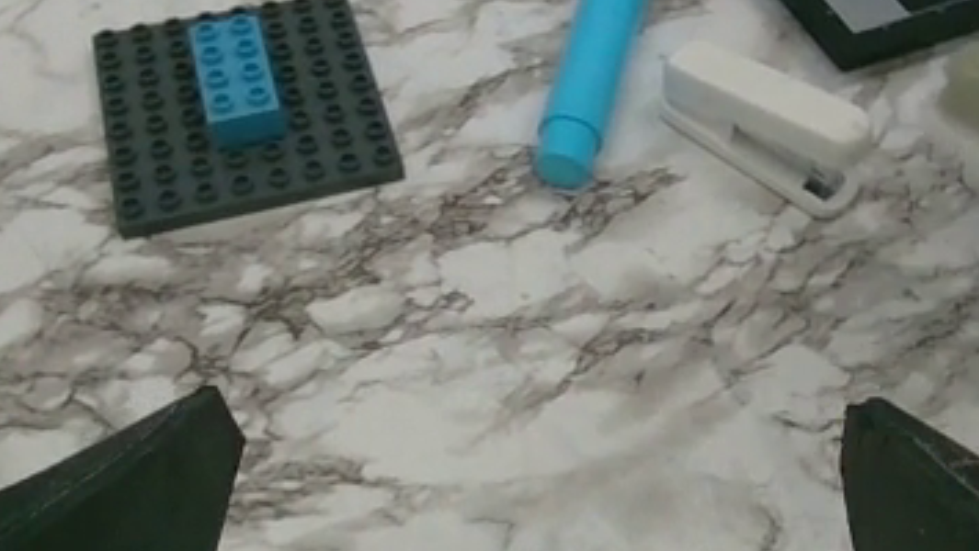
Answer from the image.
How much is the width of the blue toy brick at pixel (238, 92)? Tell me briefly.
Something like 3.2 centimeters.

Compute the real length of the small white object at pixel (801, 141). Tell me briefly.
Somewhere around 10.0 centimeters.

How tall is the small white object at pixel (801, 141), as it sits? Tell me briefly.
It's 5.1 centimeters tall.

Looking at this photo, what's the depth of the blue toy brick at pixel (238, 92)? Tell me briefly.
Close to 48.9 centimeters.

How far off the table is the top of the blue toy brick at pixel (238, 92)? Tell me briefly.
Its top is 3.3 centimeters up.

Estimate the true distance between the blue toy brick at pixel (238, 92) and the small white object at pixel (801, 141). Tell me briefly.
They're about 25.4 centimeters apart.

